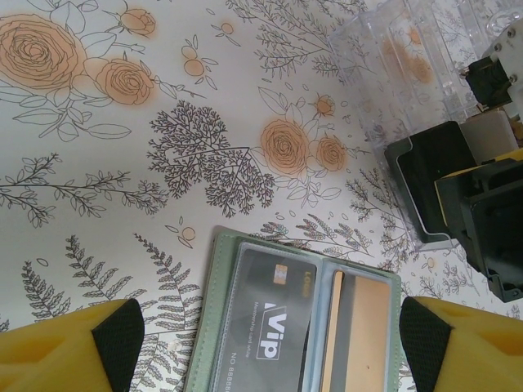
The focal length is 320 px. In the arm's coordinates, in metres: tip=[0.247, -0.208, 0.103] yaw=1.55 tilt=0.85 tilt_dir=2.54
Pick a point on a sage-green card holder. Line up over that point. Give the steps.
Sage-green card holder: at (211, 310)
Where the gripper would land: (179, 294)
Offset right in the picture ≈ 0.016 m
Offset up in the picture ≈ -0.009 m
Picture right, in the arm's axes = (cos(yaw), sin(yaw)) = (cos(1.55), sin(1.55)) = (0.021, 1.000)
Picture up, in the arm's axes = (-sin(yaw), cos(yaw)) = (-1.000, 0.021)
Move = offset right × picture right + offset up × picture up = 0.016 × (0.021, 1.000) + (-0.009) × (-1.000, 0.021) = (0.009, 0.016) m
Target = tip + move = (0.247, -0.208) + (0.009, 0.016) = (0.256, -0.192) m
Distance to move = √(0.009² + 0.016²) = 0.018 m
Lined up already (within 0.02 m)? 0.018 < 0.02, so yes
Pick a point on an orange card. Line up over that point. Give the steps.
Orange card: at (368, 327)
Where the gripper would land: (179, 294)
Offset right in the picture ≈ 0.129 m
Offset up in the picture ≈ -0.027 m
Picture right, in the arm's axes = (cos(yaw), sin(yaw)) = (cos(1.55), sin(1.55)) = (0.021, 1.000)
Picture up, in the arm's axes = (-sin(yaw), cos(yaw)) = (-1.000, 0.021)
Move = offset right × picture right + offset up × picture up = 0.129 × (0.021, 1.000) + (-0.027) × (-1.000, 0.021) = (0.030, 0.128) m
Target = tip + move = (0.247, -0.208) + (0.030, 0.128) = (0.277, -0.080) m
Distance to move = √(0.030² + 0.128²) = 0.131 m
Lined up already (within 0.02 m)? 0.131 ≥ 0.02, so no
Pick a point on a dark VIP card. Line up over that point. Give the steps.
Dark VIP card: at (270, 327)
Where the gripper would land: (179, 294)
Offset right in the picture ≈ 0.050 m
Offset up in the picture ≈ -0.020 m
Picture right, in the arm's axes = (cos(yaw), sin(yaw)) = (cos(1.55), sin(1.55)) = (0.021, 1.000)
Picture up, in the arm's axes = (-sin(yaw), cos(yaw)) = (-1.000, 0.021)
Move = offset right × picture right + offset up × picture up = 0.050 × (0.021, 1.000) + (-0.020) × (-1.000, 0.021) = (0.021, 0.050) m
Target = tip + move = (0.247, -0.208) + (0.021, 0.050) = (0.268, -0.158) m
Distance to move = √(0.021² + 0.050²) = 0.054 m
Lined up already (within 0.02 m)? 0.054 ≥ 0.02, so no
